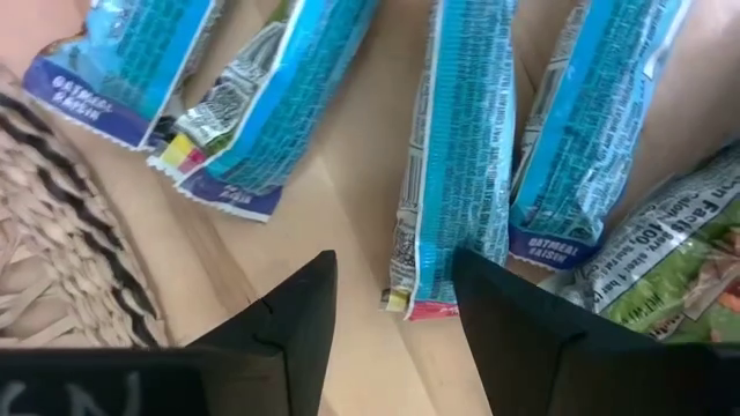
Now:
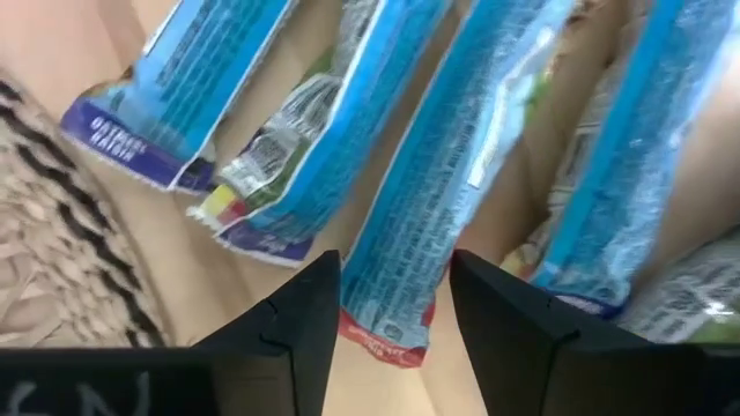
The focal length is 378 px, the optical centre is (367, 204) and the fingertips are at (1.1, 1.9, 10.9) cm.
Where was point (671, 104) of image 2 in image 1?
[642, 29]
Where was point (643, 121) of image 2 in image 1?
[612, 50]
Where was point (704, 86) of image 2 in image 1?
[680, 6]
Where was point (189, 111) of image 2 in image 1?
[146, 65]
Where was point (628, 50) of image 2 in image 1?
out of view
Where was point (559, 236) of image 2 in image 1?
[529, 176]
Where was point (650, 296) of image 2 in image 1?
[618, 233]
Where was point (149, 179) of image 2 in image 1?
[118, 138]
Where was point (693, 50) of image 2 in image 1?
out of view
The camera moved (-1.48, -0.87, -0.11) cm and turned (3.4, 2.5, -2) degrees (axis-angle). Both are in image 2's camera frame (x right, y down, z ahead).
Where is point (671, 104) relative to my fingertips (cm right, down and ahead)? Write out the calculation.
Same point in image 1: (642, 29)
Lens distortion: small
Corrected for the turn = (642, 29) rotated by (-3.4, -2.5, 2) degrees = (617, 69)
Shift in x = 617 - 671 = -54 px
Pixels from centre = 617 - 367 = 250 px
Depth = (focal length * move right - pixels from centre * move ahead) / shift = (378 * (-1.48) - 250 * (-0.11)) / (-54) = (-559.44 - (-27.5)) / (-54) = -531.94 / (-54) = 9.9 cm
Right of the camera = (x - centre x) * depth / focal length = (671 - 367) * 9.9 / 378 = 8.0 cm
Down from the camera = (y - centre y) * depth / focal length = (104 - 204) * 9.9 / 378 = -2.6 cm
From the fingertips = (right, down, depth) - fingertips = (8.0, -2.6, 9.9) - (1.1, 1.9, 10.9) = (6.9, -4.5, -1.0) cm
Is that point where the fingertips would close? no
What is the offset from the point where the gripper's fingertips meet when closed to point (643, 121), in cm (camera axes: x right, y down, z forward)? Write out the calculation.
Same point in image 1: (612, 50)
Lens distortion: small
Corrected for the turn = (612, 50) rotated by (-3.4, -2.5, 2) degrees = (589, 87)
Shift in x = 589 - 643 = -54 px
Pixels from centre = 589 - 367 = 222 px
Depth = (focal length * move right - pixels from centre * move ahead) / shift = (378 * (-1.48) - 222 * (-0.11)) / (-54) = (-559.44 - (-24.42)) / (-54) = -535.02 / (-54) = 9.9 cm
Right of the camera = (x - centre x) * depth / focal length = (643 - 367) * 9.9 / 378 = 7.2 cm
Down from the camera = (y - centre y) * depth / focal length = (121 - 204) * 9.9 / 378 = -2.2 cm
From the fingertips = (right, down, depth) - fingertips = (7.2, -2.2, 9.9) - (1.1, 1.9, 10.9) = (6.1, -4.1, -1.0) cm
Is that point where the fingertips would close? no
